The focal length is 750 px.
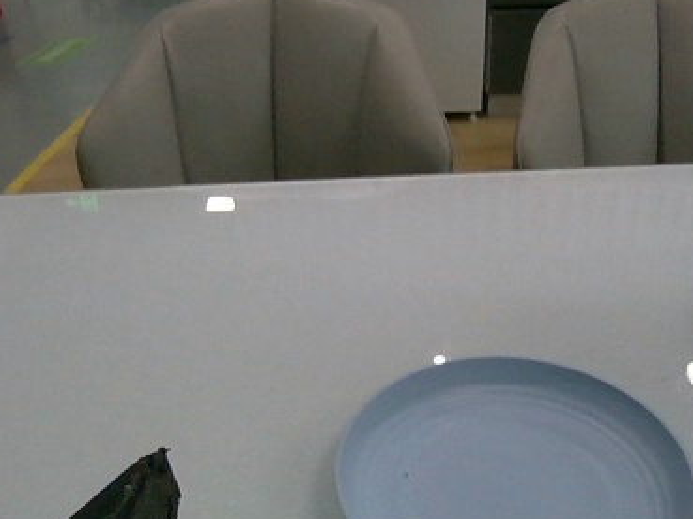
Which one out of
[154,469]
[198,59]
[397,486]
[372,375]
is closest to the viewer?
[154,469]

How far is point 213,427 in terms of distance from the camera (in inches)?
19.58

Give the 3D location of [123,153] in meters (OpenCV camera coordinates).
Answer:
(-0.277, -0.132, 0.955)

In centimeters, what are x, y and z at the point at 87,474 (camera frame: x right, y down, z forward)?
(-15.9, 13.3, 46.6)

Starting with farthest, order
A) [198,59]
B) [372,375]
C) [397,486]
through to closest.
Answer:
[198,59], [372,375], [397,486]

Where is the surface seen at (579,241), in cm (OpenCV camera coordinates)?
(22.3, -1.7, 70.6)

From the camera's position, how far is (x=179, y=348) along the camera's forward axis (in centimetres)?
58.2

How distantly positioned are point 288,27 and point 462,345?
594 millimetres

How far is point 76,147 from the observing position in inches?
37.77

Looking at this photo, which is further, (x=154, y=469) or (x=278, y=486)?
(x=278, y=486)

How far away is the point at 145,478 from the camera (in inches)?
3.59

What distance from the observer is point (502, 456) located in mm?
453

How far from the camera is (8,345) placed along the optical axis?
23.67 inches

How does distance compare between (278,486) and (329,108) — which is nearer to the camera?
(278,486)

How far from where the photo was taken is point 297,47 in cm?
99.8

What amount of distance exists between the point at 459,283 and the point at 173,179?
1.623 ft

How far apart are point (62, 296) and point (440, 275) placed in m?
0.33

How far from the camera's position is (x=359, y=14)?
99.5 cm

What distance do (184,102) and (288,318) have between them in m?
0.49

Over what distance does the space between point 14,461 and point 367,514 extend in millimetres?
232

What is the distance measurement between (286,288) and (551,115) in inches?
19.14

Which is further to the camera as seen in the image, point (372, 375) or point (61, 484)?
point (372, 375)

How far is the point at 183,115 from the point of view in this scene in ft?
3.29
